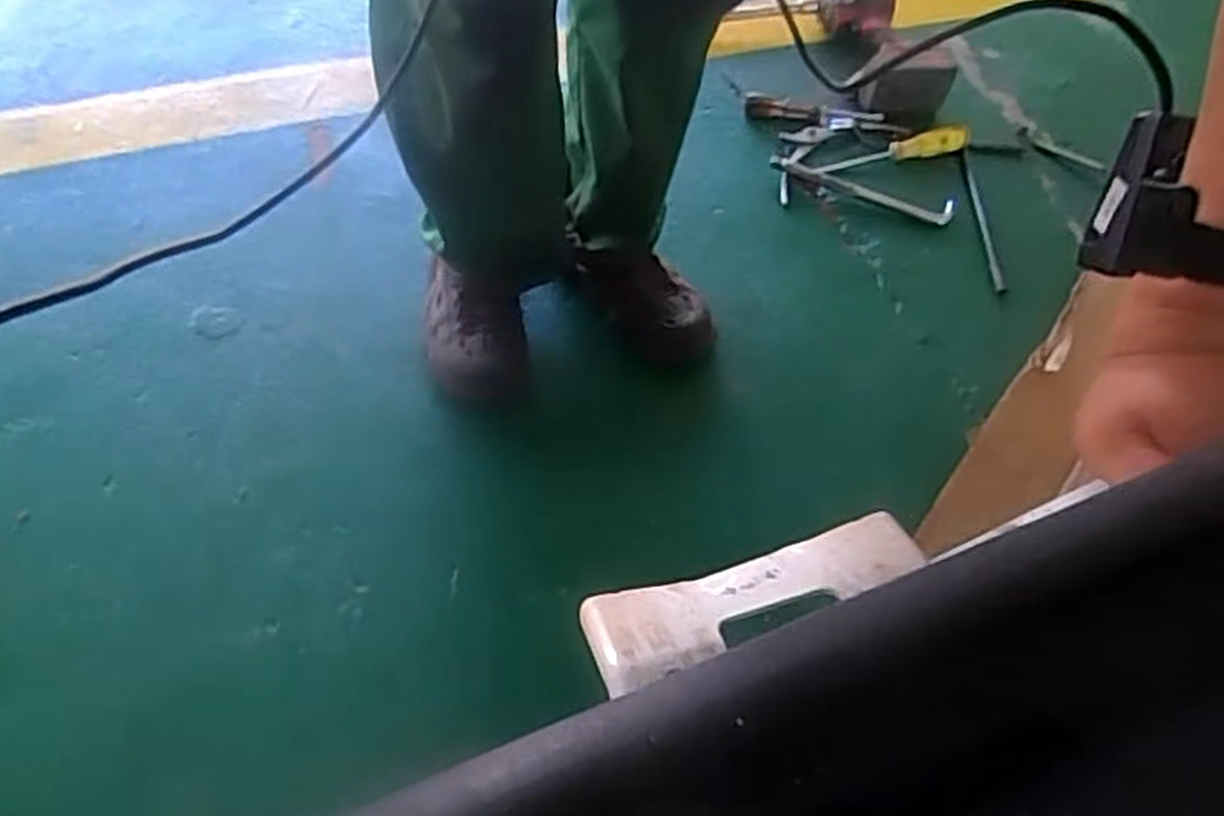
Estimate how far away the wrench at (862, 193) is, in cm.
115.9
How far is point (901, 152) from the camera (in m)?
1.18
